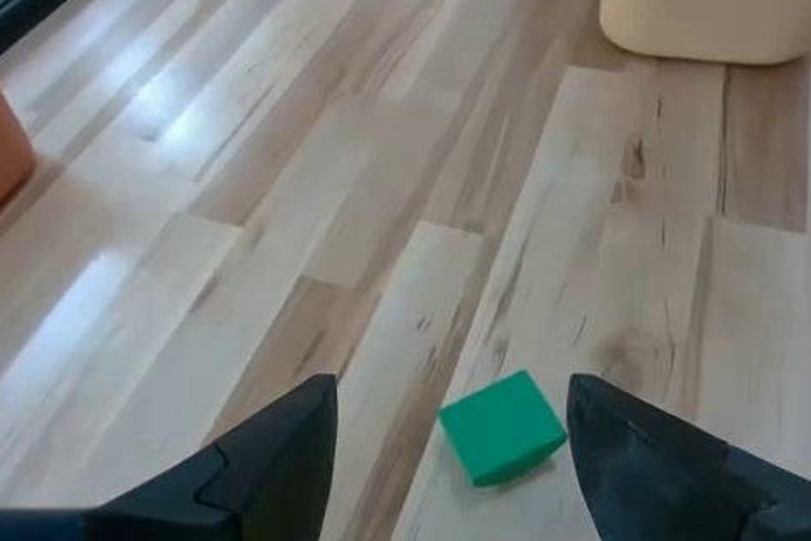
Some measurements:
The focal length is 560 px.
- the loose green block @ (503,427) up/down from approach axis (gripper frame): Down 2 in.
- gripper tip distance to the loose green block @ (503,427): 4 in.
